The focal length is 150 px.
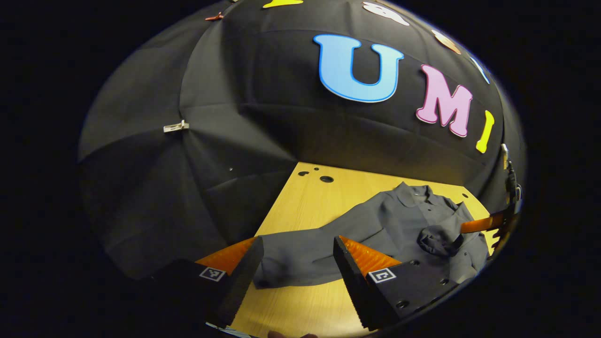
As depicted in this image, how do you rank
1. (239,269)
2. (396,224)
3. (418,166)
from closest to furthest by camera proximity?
(239,269) < (396,224) < (418,166)

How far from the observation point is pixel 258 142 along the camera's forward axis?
0.58 metres

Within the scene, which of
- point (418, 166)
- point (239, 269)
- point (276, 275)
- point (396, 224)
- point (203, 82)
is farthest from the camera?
point (418, 166)

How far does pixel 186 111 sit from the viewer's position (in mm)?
370

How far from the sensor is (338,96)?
17.39 inches

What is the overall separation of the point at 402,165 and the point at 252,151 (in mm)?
656

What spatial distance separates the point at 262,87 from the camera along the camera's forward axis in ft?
1.48

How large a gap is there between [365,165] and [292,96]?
0.44 m

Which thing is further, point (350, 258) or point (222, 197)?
point (222, 197)

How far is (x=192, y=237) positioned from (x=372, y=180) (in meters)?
0.76

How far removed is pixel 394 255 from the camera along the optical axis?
0.744ft

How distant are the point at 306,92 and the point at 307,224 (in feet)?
1.54

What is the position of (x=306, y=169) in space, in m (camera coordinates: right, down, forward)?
(0.031, -0.018, 0.618)

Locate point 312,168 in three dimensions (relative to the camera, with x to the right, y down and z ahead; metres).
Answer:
(0.056, -0.023, 0.632)

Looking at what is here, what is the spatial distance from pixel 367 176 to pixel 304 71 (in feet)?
1.73

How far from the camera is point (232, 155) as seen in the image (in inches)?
21.25

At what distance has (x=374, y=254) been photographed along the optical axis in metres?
0.10

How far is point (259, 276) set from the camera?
0.20 m

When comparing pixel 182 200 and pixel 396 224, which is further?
pixel 182 200

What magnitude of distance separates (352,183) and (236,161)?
1.509 ft

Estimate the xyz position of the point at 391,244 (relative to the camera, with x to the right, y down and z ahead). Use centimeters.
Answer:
(20.3, 17.8, 25.1)

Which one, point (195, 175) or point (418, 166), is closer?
point (195, 175)

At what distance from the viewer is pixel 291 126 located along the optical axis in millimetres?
545
